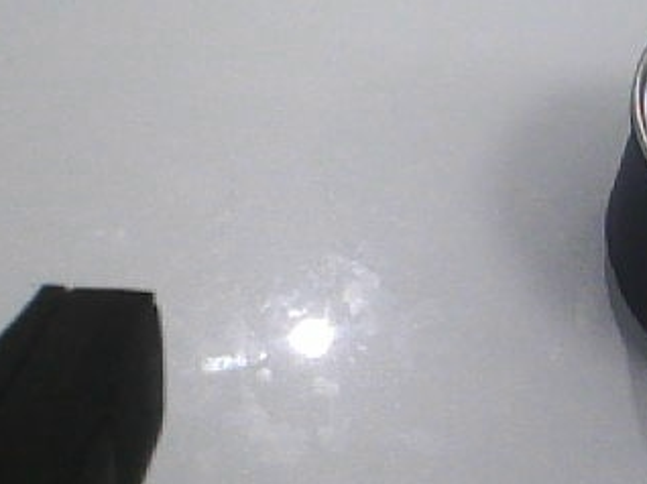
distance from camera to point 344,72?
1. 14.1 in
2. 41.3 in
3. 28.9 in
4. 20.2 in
4. 20.2 in
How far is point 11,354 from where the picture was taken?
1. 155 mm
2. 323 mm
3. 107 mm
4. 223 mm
3. 107 mm
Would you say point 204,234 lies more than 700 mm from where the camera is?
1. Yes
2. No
2. No
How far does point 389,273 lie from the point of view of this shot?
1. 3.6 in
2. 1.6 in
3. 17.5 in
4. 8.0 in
3. 17.5 in
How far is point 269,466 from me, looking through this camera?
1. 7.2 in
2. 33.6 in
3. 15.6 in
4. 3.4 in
3. 15.6 in
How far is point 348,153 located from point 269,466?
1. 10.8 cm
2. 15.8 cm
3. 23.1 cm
2. 15.8 cm
